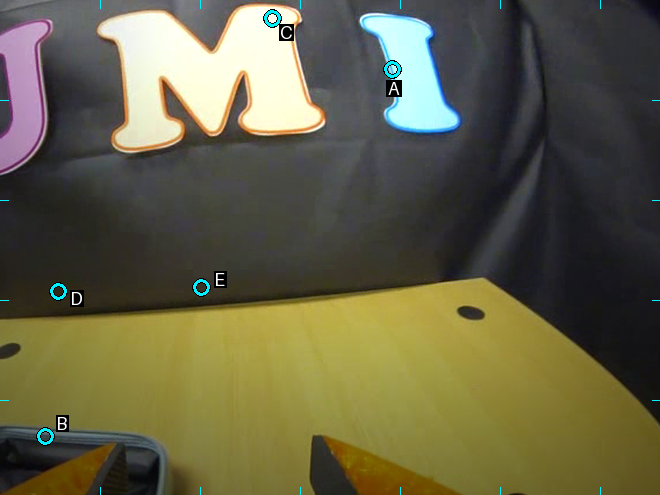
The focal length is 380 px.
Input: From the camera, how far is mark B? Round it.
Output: About 24 cm from the camera.
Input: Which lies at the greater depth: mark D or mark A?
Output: It would be mark A.
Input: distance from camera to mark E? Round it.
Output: Mark E sits about 64 cm away.
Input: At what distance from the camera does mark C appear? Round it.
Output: About 55 cm.
